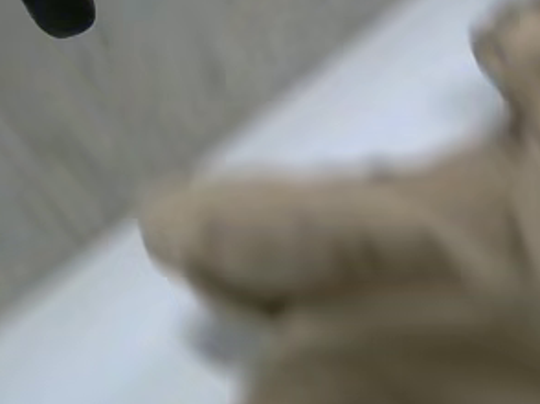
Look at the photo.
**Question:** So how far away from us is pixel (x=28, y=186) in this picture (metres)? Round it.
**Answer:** ~0.72 m

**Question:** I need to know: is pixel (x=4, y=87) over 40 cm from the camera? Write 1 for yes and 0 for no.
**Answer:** 1

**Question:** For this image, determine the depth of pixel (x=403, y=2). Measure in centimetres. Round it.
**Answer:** ~92 cm

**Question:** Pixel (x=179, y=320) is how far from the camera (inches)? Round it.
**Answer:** ~19 in

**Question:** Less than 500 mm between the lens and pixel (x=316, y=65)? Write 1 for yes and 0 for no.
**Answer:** 0

